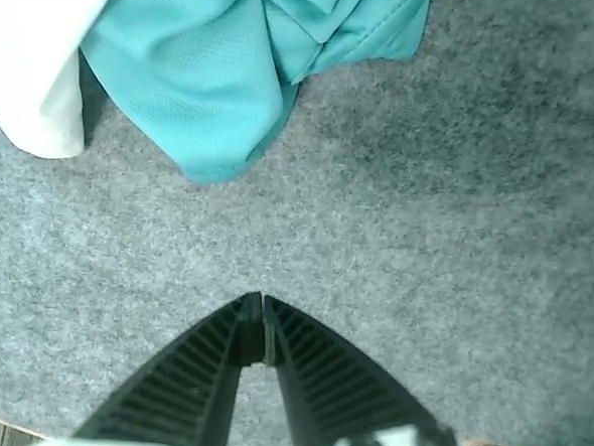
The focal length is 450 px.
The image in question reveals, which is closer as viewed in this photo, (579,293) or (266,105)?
(266,105)

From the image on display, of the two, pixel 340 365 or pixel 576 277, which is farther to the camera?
pixel 576 277

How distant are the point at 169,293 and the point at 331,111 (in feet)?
0.36

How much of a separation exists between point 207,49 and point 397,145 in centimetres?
8.3

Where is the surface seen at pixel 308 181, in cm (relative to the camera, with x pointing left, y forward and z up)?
(-0.5, 19.2, 1.7)

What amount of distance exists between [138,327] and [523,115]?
0.629 ft

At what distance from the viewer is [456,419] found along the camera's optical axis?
21.5 centimetres

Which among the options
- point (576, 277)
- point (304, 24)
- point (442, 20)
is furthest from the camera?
point (576, 277)

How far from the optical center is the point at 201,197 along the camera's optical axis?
0.20m

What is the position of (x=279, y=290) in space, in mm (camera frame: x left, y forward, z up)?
(8, 207, -31)

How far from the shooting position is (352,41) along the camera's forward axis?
16.3 cm

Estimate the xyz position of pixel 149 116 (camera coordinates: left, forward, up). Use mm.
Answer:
(53, 163, 38)

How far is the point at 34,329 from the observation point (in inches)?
8.63

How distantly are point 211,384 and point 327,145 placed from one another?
118 mm

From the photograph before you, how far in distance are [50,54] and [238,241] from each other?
0.325 feet

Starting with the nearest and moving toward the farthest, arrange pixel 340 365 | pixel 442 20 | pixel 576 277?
1. pixel 340 365
2. pixel 442 20
3. pixel 576 277

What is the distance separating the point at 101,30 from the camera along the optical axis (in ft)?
0.47

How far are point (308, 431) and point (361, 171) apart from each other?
126mm

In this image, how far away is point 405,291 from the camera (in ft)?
0.67

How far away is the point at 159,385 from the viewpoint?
0.09m

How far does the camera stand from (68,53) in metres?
0.14

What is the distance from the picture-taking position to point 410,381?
0.21m

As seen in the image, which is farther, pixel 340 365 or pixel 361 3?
pixel 361 3
